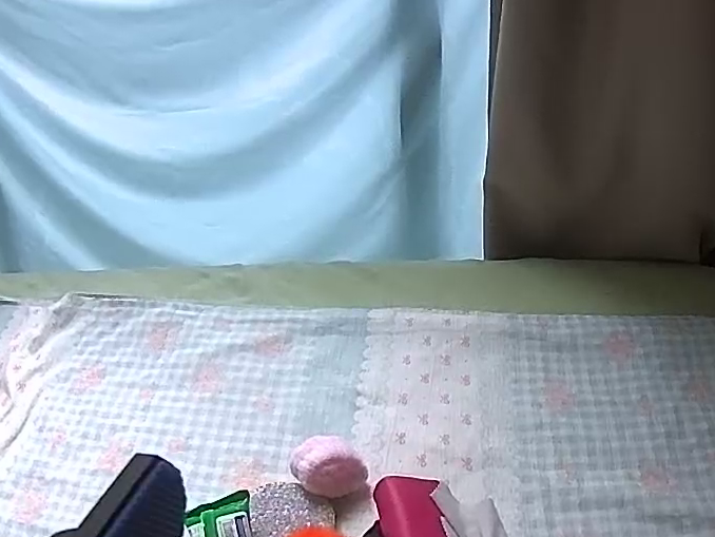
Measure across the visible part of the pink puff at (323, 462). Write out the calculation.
Real size ≈ 7.0 cm
Opposite edges: (303, 442), (353, 492)
Apparent size = √((353 - 303)² + (492 - 442)²) = 71 px
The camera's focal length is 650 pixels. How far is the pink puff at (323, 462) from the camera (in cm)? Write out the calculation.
Depth = focal length · real size / apparent size = 650 · 7.0 / 71 = 64.1 cm
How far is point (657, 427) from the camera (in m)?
0.688
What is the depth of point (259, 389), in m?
0.747
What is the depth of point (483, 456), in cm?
67.0
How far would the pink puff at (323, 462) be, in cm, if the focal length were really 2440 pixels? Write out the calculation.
Depth = focal length · real size / apparent size = 2440 · 7.0 / 71 = 240.6 cm
